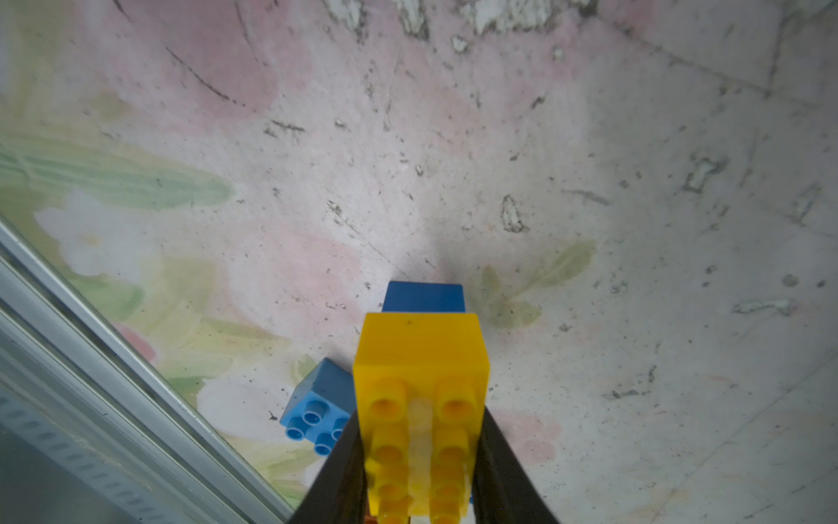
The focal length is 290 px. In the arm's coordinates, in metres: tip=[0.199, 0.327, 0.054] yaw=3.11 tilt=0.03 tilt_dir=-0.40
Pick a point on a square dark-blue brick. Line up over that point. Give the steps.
Square dark-blue brick: pixel (424, 297)
Where the gripper would land: (416, 425)
Offset right in the image ≈ 0.002 m
Offset up in the image ≈ 0.022 m
Image right, in the arm's axes = (cos(yaw), sin(yaw)) = (cos(3.11), sin(3.11)) = (-1.000, 0.032)
Image up, in the arm's axes = (-sin(yaw), cos(yaw)) = (-0.032, -1.000)
Move = offset right × image right + offset up × image up = 0.002 × (-1.000, 0.032) + 0.022 × (-0.032, -1.000) = (-0.003, -0.022) m
Goal = tip + move = (0.199, 0.327) + (-0.003, -0.022) = (0.196, 0.305) m
Length of the move = √((-0.003)² + (-0.022)²) = 0.022 m
Already lined up (within 0.02 m)? 0.022 ≥ 0.02, so no
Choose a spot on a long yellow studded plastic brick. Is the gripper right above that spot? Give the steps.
Long yellow studded plastic brick: pixel (421, 349)
Where the gripper would land: (416, 425)
Offset right in the image ≈ 0.001 m
Offset up in the image ≈ 0.035 m
Image right, in the arm's axes = (cos(yaw), sin(yaw)) = (cos(3.11), sin(3.11)) = (-1.000, 0.032)
Image up, in the arm's axes = (-sin(yaw), cos(yaw)) = (-0.032, -1.000)
Move = offset right × image right + offset up × image up = 0.001 × (-1.000, 0.032) + 0.035 × (-0.032, -1.000) = (-0.002, -0.035) m
Goal = tip + move = (0.199, 0.327) + (-0.002, -0.035) = (0.197, 0.292) m
Length of the move = √((-0.002)² + (-0.035)²) = 0.035 m
Lined up (within 0.02 m)? 0.035 ≥ 0.02, so no
